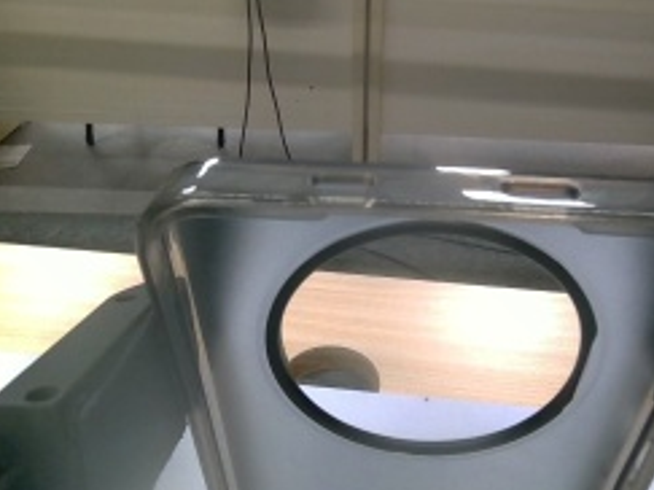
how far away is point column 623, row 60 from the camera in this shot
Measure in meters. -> 1.226 m, roughly.
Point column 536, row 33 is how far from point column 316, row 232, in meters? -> Around 1.311 m, point to point.
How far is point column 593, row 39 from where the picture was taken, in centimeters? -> Maybe 120.9 cm.
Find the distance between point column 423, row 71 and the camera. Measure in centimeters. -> It's 130.0 cm away.
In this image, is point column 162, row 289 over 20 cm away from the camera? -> No
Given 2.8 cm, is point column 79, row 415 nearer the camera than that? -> No
